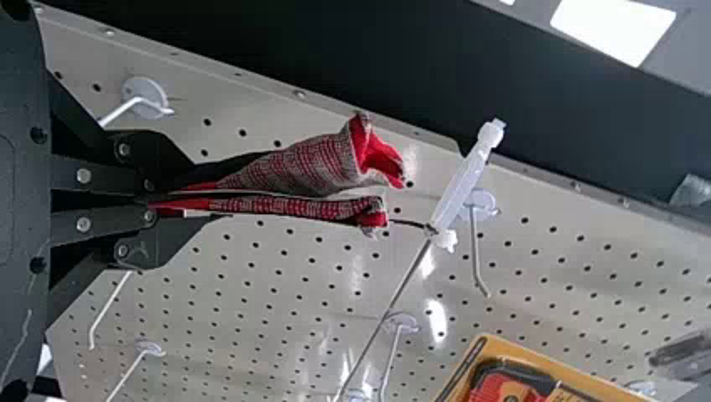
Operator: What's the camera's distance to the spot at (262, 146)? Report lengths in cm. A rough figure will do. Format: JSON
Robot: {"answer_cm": 30}
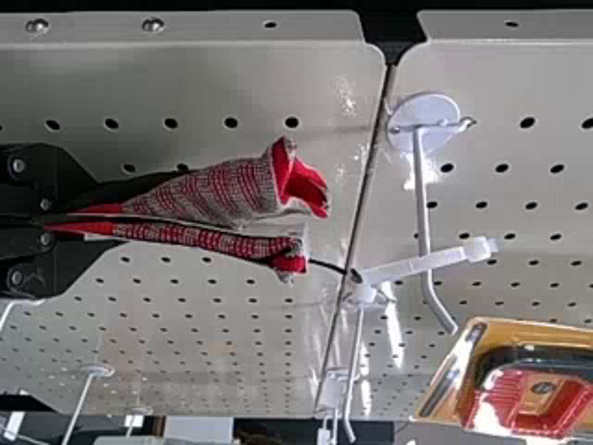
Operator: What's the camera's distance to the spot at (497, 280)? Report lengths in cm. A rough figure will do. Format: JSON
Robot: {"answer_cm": 31}
